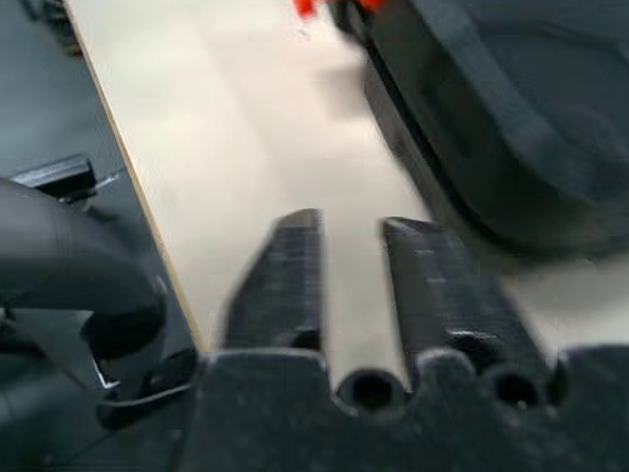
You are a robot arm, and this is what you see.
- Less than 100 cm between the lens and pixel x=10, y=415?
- Yes.
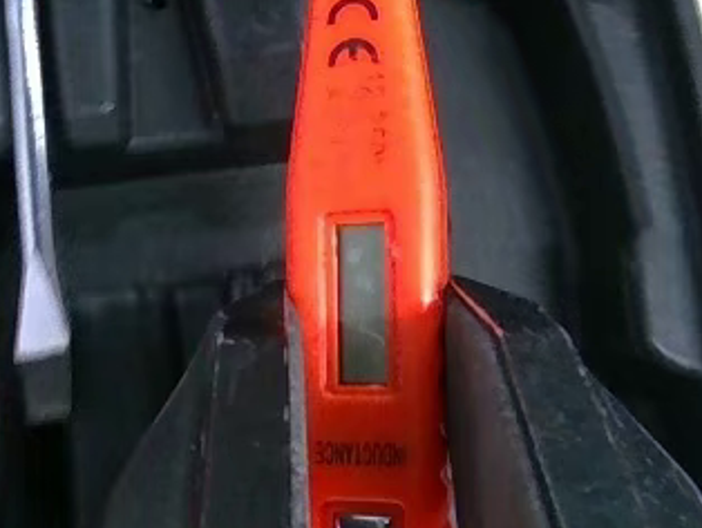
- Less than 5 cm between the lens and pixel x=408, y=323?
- No.
